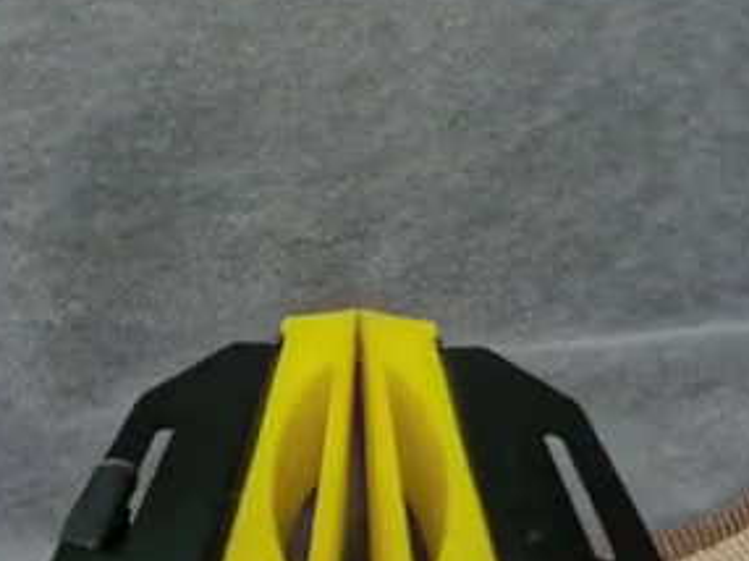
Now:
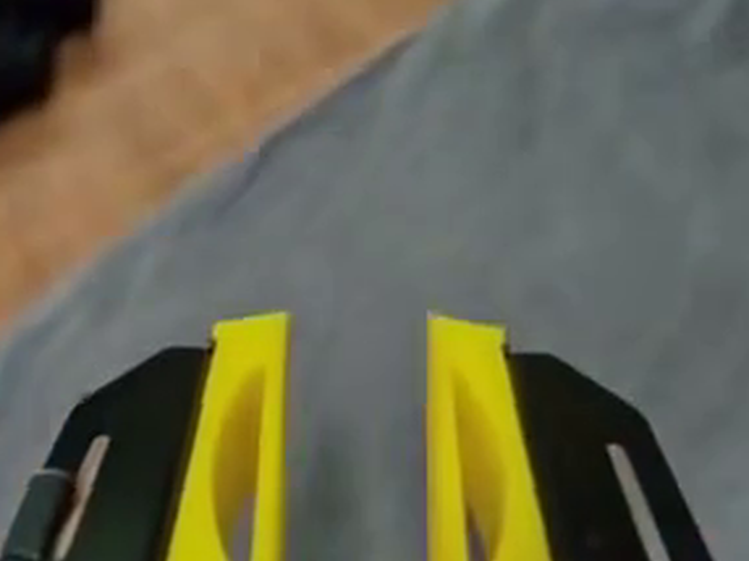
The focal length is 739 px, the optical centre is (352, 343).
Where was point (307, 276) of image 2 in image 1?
out of view
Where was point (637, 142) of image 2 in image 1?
out of view
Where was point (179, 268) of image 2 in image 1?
out of view
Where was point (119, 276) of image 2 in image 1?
out of view
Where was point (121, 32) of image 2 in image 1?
out of view
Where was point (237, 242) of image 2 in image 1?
out of view
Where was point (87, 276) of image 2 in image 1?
out of view
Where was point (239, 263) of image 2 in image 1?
out of view
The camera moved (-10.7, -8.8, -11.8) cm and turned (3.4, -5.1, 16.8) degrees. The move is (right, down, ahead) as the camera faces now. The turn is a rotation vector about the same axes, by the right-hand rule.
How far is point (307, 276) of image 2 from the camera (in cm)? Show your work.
In image 1: out of view, so can't triangulate
Depth ≈ 42.7 cm
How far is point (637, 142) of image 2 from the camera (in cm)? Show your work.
In image 1: out of view, so can't triangulate
Depth ≈ 43.9 cm
